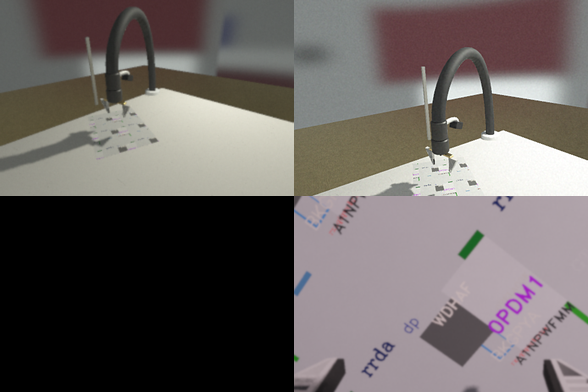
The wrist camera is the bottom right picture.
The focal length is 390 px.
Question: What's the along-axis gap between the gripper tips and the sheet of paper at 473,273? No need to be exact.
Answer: 6 centimeters

